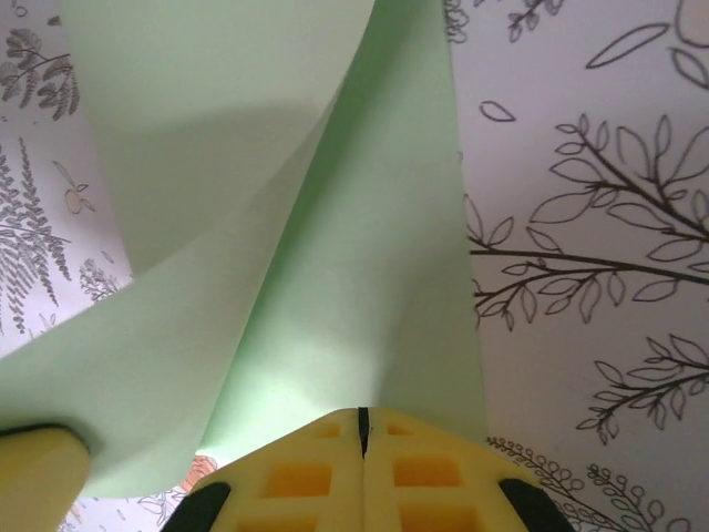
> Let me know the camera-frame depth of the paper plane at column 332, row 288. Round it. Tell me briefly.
Roughly 9 cm.
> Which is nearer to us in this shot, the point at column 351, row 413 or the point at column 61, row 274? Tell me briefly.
Should be the point at column 351, row 413.
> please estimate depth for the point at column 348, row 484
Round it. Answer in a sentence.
The point at column 348, row 484 sits about 6 cm away.
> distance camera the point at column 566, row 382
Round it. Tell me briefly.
About 7 cm.
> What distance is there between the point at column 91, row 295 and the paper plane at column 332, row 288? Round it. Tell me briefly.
Around 10 cm.
